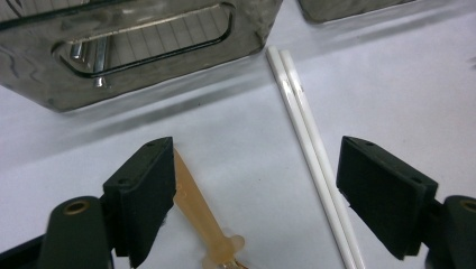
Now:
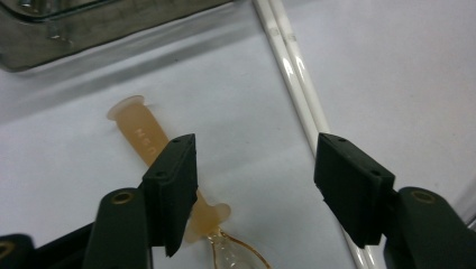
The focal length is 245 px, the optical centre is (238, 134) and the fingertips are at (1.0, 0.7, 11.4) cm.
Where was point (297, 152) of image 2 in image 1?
[304, 190]
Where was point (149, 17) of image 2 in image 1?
[178, 68]
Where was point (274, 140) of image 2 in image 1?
[283, 178]
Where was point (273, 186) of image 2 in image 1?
[282, 220]
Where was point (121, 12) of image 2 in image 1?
[155, 64]
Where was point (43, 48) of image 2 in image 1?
[87, 93]
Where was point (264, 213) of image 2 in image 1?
[274, 244]
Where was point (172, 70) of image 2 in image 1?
[195, 113]
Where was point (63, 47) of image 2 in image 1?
[104, 92]
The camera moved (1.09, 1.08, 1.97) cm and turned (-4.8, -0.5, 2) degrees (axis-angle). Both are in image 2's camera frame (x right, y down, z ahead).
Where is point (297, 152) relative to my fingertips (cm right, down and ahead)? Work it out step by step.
Match in image 1: (304, 190)
Lens distortion: small
Corrected for the turn = (304, 190) rotated by (4.8, 0.5, -2) degrees = (307, 167)
Shift in y = 167 - 152 = 15 px
Pixels from centre = 167 - 134 = 33 px
Depth = (focal length * move down - pixels from centre * move ahead) / shift = (245 * 1.08 - 33 * 1.97) / 15 = (264.6 - 65.01) / 15 = 199.59 / 15 = 13.3 cm
Right of the camera = (x - centre x) * depth / focal length = (297 - 238) * 13.3 / 245 = 3.2 cm
Down from the camera = (y - centre y) * depth / focal length = (152 - 134) * 13.3 / 245 = 1.0 cm
Offset = (right, down, depth) - fingertips = (3.2, 1.0, 13.3) - (1.0, 0.7, 11.4) = (2.2, 0.3, 1.9) cm
Between the fingers? no
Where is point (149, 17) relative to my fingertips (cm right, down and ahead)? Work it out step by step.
Match in image 1: (178, 68)
Lens distortion: small
Corrected for the turn = (178, 68) rotated by (4.8, 0.5, -2) degrees = (176, 48)
Shift in y = 48 - 17 = 31 px
Pixels from centre = 48 - 134 = -86 px
Depth = (focal length * move down - pixels from centre * move ahead) / shift = (245 * 1.08 - (-86) * 1.97) / 31 = (264.6 - (-169.42)) / 31 = 434.02 / 31 = 14.0 cm
Right of the camera = (x - centre x) * depth / focal length = (149 - 238) * 14.0 / 245 = -5.1 cm
Down from the camera = (y - centre y) * depth / focal length = (17 - 134) * 14.0 / 245 = -6.7 cm
Offset = (right, down, depth) - fingertips = (-5.1, -6.7, 14.0) - (1.0, 0.7, 11.4) = (-6.1, -7.4, 2.6) cm
Between the fingers? no
